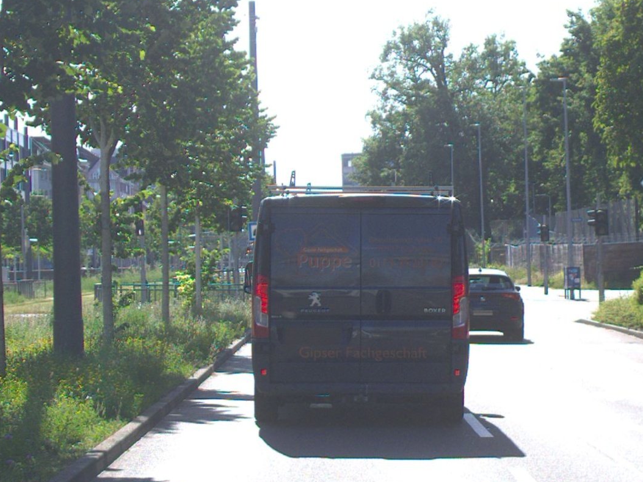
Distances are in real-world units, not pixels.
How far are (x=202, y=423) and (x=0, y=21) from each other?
4.20m

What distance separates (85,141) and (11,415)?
9554mm

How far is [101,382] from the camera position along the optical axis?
19299mm

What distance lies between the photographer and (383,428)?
1912 centimetres

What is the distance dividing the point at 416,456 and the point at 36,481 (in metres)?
4.18

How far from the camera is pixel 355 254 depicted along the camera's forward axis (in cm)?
1877

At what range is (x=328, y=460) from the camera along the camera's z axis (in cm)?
1622

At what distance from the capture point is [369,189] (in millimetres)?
19269

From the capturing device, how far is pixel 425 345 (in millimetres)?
18756

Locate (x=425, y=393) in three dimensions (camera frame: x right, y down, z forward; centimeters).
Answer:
(93, 136, 1866)

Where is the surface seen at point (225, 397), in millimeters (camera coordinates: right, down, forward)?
(-1095, 1765, 23683)

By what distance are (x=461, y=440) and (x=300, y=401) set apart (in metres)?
1.64

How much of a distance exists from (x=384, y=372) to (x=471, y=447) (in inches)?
64.3

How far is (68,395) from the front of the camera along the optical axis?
18393 millimetres

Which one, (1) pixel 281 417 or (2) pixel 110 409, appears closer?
(2) pixel 110 409

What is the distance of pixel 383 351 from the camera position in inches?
738

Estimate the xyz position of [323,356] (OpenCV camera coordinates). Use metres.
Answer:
(0.02, 1.02, 18.73)

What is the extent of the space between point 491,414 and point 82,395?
180 inches

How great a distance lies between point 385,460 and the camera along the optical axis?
1613 cm
